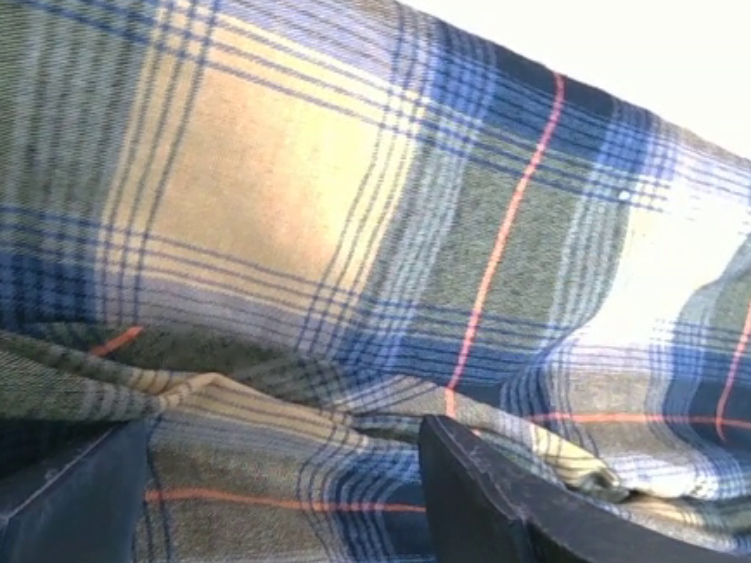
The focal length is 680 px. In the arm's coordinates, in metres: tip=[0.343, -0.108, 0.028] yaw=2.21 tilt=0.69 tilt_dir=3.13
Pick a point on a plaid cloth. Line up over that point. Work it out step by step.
Plaid cloth: pixel (83, 179)
Going straight down, the gripper lands at: (252, 402)
Error right in the image ≈ -0.034 m
Error up in the image ≈ 0.054 m
Image right, in the arm's axes = (cos(yaw), sin(yaw)) = (cos(2.21), sin(2.21)) = (-0.597, 0.803)
Image up, in the arm's axes = (-sin(yaw), cos(yaw)) = (-0.803, -0.597)
Move = error right × image right + error up × image up = -0.034 × (-0.597, 0.803) + 0.054 × (-0.803, -0.597) = (-0.023, -0.060) m
Target = tip + move = (0.343, -0.108) + (-0.023, -0.060) = (0.320, -0.168) m
Length of the move = √((-0.023)² + (-0.060)²) = 0.064 m
Lined up before the move (within 0.02 m)? 0.064 ≥ 0.02, so no
